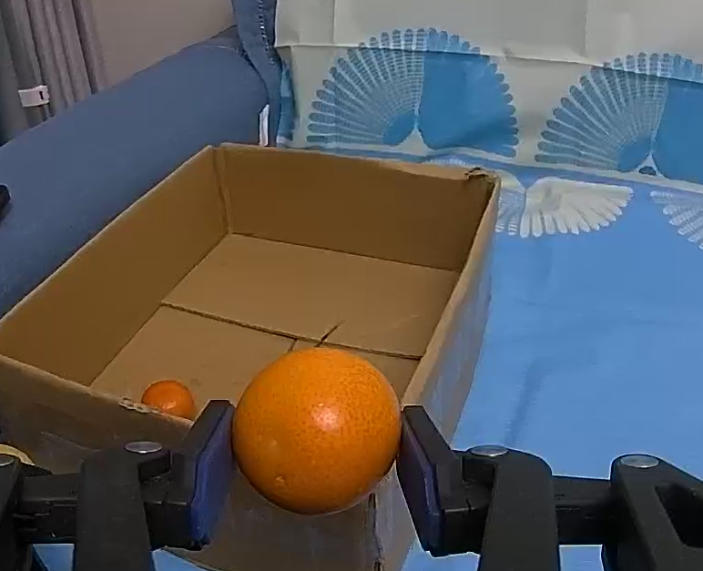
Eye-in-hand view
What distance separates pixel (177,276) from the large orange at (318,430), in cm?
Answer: 51.6
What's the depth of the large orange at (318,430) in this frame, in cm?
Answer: 12.5
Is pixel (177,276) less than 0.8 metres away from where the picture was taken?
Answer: yes
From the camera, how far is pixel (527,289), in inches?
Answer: 25.1
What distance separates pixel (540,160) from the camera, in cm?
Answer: 79.7
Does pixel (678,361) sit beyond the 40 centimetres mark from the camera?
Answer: yes
